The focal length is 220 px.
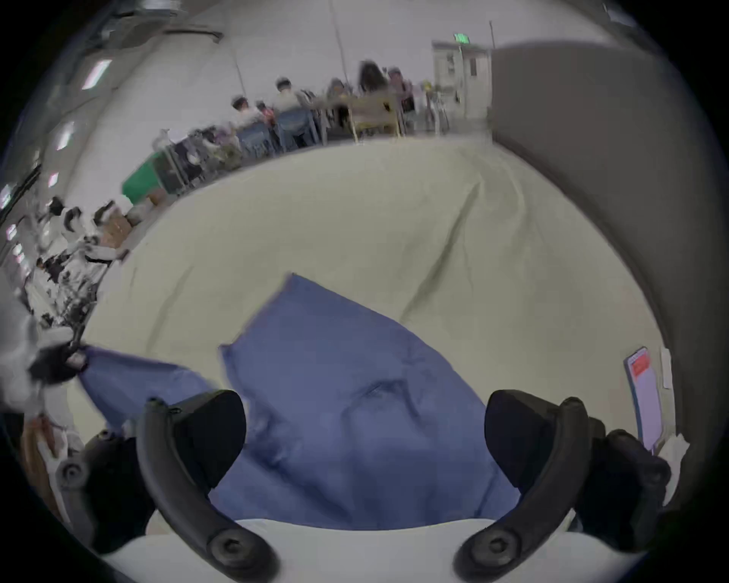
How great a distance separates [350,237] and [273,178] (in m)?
0.55

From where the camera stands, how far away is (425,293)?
0.27 metres

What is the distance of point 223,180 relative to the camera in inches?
37.10

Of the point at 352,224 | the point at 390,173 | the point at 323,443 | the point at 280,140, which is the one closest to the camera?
the point at 323,443

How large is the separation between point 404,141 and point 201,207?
91.5cm

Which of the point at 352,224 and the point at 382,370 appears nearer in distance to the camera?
the point at 382,370

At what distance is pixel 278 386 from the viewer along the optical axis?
8.35 inches

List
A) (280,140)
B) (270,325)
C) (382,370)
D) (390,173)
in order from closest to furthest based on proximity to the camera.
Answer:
(382,370), (270,325), (390,173), (280,140)

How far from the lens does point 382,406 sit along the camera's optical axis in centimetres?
18.5

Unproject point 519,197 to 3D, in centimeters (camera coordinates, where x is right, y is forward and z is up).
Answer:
(35.4, 38.2, 21.6)

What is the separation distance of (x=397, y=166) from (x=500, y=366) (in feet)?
1.89

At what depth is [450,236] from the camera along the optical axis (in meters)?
0.33

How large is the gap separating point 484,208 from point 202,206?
1.01 meters

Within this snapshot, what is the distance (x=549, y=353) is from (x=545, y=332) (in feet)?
0.09

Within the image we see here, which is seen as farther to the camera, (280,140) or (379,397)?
(280,140)

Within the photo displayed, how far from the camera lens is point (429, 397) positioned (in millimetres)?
182

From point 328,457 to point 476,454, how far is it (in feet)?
0.44

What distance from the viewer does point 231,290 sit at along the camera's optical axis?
1.078ft

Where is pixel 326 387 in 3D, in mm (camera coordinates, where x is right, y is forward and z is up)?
(-39, 206, -98)

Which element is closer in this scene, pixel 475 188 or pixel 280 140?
pixel 475 188

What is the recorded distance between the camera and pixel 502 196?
1.285ft

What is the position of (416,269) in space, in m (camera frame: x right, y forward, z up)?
(0.072, 0.293, 0.031)

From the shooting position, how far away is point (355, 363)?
21.8cm
